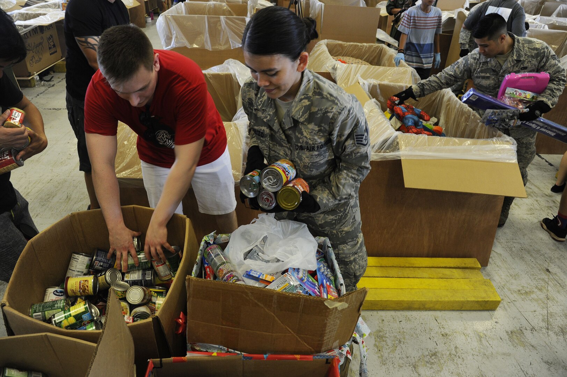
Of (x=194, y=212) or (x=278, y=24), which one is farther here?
(x=194, y=212)

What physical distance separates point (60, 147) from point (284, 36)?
3.32 m

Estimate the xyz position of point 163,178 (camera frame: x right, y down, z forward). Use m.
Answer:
(-0.56, -0.05, 1.71)

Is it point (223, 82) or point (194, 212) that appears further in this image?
point (223, 82)

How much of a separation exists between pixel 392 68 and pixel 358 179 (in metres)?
2.21

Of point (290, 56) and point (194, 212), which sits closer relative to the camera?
point (290, 56)

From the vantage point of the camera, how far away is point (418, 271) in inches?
91.6

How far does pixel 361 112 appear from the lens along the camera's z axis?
1.24 meters

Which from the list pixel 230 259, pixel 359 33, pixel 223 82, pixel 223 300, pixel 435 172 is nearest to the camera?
pixel 223 300

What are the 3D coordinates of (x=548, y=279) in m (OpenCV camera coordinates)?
(1.70, 0.58, 2.36)

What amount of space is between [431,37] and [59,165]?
390 centimetres

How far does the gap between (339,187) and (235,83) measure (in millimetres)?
2067

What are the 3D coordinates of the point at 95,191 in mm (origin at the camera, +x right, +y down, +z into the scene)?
(-715, 11, 1401)

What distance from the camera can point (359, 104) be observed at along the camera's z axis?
1.24 meters

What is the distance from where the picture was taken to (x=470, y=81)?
14.6 ft

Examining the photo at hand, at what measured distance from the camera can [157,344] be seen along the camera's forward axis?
1.07m

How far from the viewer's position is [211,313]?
40.2 inches

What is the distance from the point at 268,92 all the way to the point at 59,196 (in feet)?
8.14

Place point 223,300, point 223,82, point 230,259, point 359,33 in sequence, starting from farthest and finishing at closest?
1. point 359,33
2. point 223,82
3. point 230,259
4. point 223,300

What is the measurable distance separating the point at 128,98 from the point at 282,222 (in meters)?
0.68

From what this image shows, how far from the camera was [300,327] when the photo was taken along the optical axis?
3.29 ft

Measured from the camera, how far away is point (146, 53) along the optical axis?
3.88 ft

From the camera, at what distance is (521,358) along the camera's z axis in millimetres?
1871
